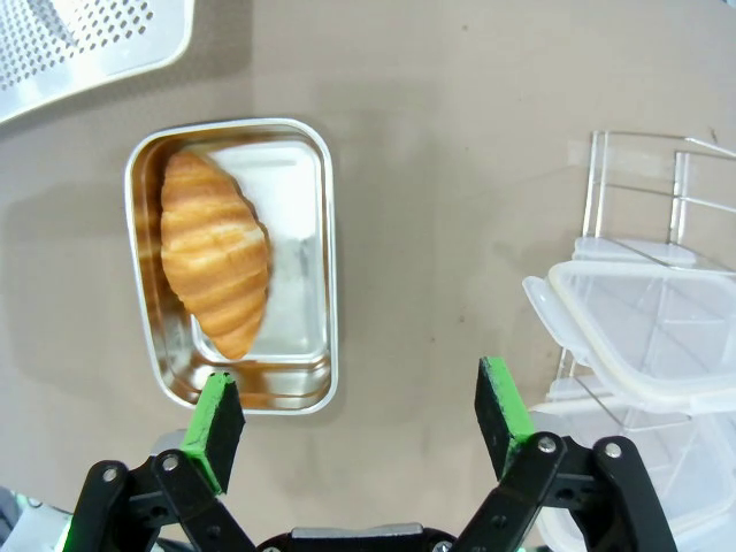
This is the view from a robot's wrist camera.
Along the viewing direction, how far away is the point at 421,299? A rough figure will do.
Approximately 298 mm
Give the pixel coordinates of the roll. Not visible? Then just say "None".
216,254
